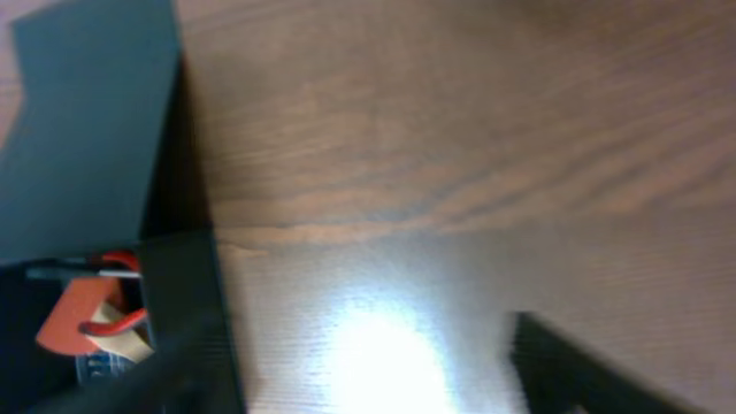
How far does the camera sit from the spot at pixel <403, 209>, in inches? about 11.4 inches
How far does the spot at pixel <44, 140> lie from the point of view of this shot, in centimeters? about 35.0 centimeters
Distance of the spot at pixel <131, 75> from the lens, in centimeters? about 34.2 centimeters
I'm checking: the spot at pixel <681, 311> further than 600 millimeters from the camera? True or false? false
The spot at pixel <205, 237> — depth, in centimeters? about 32.2 centimeters
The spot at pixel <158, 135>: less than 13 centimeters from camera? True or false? false
